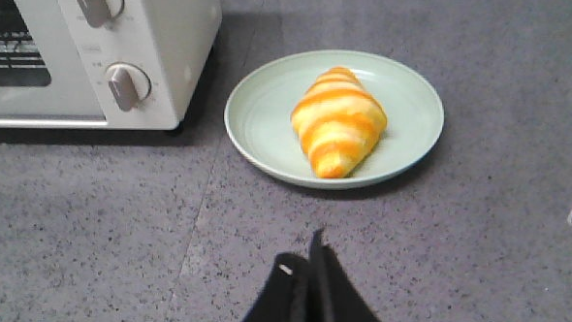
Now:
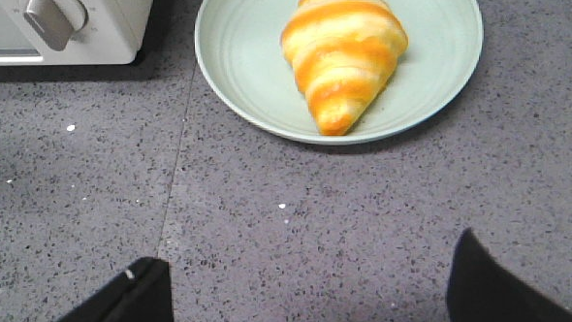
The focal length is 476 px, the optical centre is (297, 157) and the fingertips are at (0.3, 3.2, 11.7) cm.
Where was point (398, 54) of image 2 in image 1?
[380, 130]
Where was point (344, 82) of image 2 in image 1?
[338, 142]
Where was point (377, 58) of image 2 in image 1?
[363, 128]
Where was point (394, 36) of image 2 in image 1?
[376, 114]
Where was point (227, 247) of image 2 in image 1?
[239, 263]
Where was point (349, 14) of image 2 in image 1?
[342, 96]
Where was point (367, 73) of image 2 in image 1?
[356, 137]
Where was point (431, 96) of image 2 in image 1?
[406, 159]
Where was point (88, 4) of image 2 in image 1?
[153, 80]
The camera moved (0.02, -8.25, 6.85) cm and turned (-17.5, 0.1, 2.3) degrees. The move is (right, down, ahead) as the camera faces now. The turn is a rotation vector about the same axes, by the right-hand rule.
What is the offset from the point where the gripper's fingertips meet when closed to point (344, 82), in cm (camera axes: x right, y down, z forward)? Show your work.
Same point in image 1: (338, 142)
Lens distortion: small
Without the rotation = (338, 142) rotated by (17.5, -0.1, -2.3) degrees = (336, -11)
Shift in y = -11 − 82 = -93 px
Pixels from centre = -11 − 157 = -168 px
Depth = (focal length × move down − pixels from centre × move ahead) ÷ shift = (476 × (-8.25) − (-168) × 6.85) ÷ (-93) = (-3927 − (-1150.8)) ÷ (-93) = -2776.2 ÷ (-93) = 29.9 cm
Right of the camera = (x − centre x) × depth ÷ focal length = (344 − 297) × 29.9 ÷ 476 = 3.0 cm
Down from the camera = (y − centre y) × depth ÷ focal length = (82 − 157) × 29.9 ÷ 476 = -4.7 cm
From the fingertips = (right, down, depth) − fingertips = (3.0, -4.7, 29.9) − (0.3, 3.2, 11.7) = (2.7, -7.9, 18.2) cm
If I closed now, would that point be between the fingertips? no
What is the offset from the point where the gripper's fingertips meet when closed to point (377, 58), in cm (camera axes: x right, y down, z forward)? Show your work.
Same point in image 1: (363, 128)
Lens distortion: small
Without the rotation = (363, 128) rotated by (17.5, -0.1, -2.3) degrees = (362, -28)
Shift in y = -28 − 58 = -86 px
Pixels from centre = -28 − 157 = -185 px
Depth = (focal length × move down − pixels from centre × move ahead) ÷ shift = (476 × (-8.25) − (-185) × 6.85) ÷ (-86) = (-3927 − (-1267.25)) ÷ (-86) = -2659.75 ÷ (-86) = 30.9 cm
Right of the camera = (x − centre x) × depth ÷ focal length = (377 − 297) × 30.9 ÷ 476 = 5.2 cm
Down from the camera = (y − centre y) × depth ÷ focal length = (58 − 157) × 30.9 ÷ 476 = -6.4 cm
From the fingertips = (right, down, depth) − fingertips = (5.2, -6.4, 30.9) − (0.3, 3.2, 11.7) = (4.9, -9.6, 19.2) cm
If I closed now, would that point be between the fingertips? no
